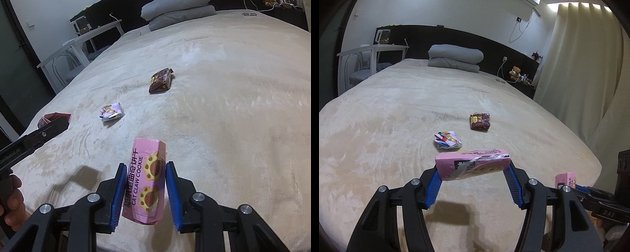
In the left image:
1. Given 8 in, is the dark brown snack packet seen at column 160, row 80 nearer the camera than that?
Nope.
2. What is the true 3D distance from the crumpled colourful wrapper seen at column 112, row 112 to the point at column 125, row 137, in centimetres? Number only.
7.3
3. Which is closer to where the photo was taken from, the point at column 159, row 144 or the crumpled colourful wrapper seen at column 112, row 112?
point at column 159, row 144
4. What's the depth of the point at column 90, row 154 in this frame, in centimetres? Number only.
29.4
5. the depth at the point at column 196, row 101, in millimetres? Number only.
283
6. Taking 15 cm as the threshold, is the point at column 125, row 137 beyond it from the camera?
Yep.
